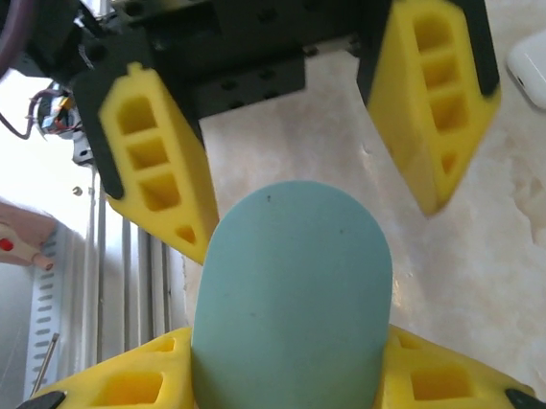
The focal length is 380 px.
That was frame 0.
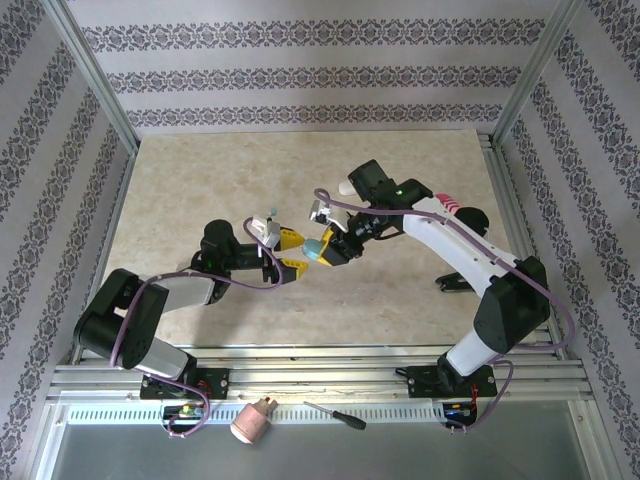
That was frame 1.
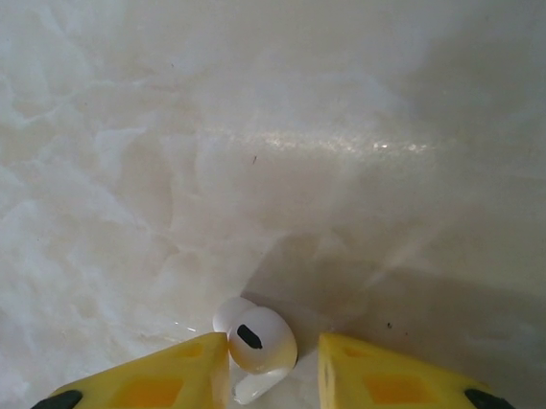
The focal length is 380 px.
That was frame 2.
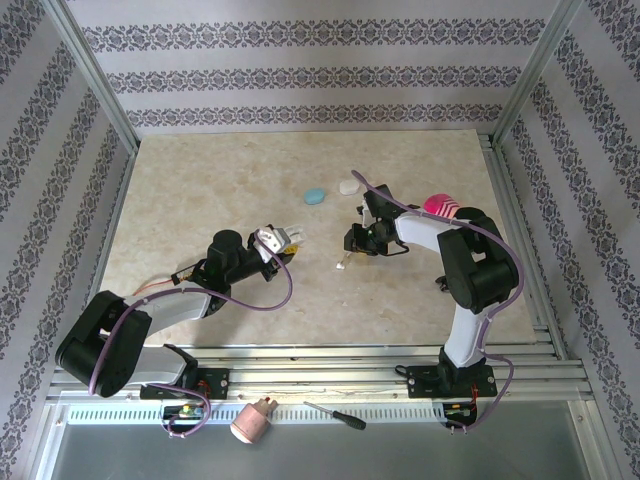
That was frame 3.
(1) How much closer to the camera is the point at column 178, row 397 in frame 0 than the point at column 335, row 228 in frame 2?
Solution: 0.9 in
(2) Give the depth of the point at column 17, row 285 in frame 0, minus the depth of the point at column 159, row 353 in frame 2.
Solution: 12.2 in
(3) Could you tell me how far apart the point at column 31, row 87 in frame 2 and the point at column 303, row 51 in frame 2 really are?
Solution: 3.7 in
